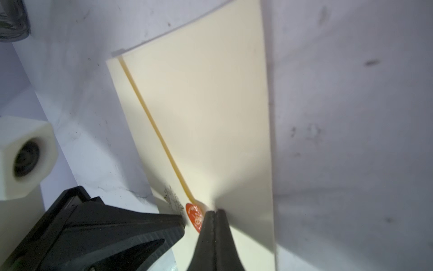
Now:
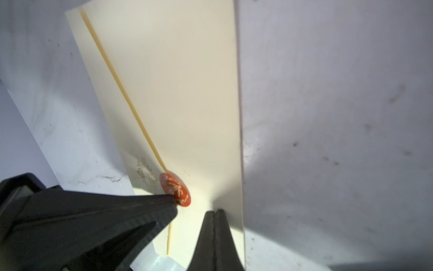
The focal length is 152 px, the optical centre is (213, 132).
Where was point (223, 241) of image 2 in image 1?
on the gripper
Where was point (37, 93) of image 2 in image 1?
[66, 102]
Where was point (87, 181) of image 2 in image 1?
[108, 189]
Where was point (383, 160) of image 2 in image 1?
out of view
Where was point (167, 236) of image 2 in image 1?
hidden
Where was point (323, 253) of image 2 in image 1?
out of view
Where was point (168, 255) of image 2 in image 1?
out of view
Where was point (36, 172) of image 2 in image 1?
[56, 170]
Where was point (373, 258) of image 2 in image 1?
out of view
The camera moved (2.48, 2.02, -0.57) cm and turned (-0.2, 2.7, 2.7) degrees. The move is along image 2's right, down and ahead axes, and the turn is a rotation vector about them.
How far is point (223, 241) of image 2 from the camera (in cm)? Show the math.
Same point in image 1: it moves with the camera, so can't triangulate
Depth by eye ≈ 6.9 cm
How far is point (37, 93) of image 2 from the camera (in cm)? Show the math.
Same point in image 1: (66, 102)
Lens distortion: small
Without the rotation = (66, 102) rotated by (0.2, -2.7, -2.7) degrees = (50, 107)
Parallax in y = 107 − 93 = 14 px
Pixels from centre = 107 − 132 = -25 px
Depth = (focal length × move down − pixels from centre × move ahead) ÷ parallax = (152 × 2.02 − (-25) × (-0.57)) ÷ 14 = (307.04 − 14.25) ÷ 14 = 292.79 ÷ 14 = 20.9 cm
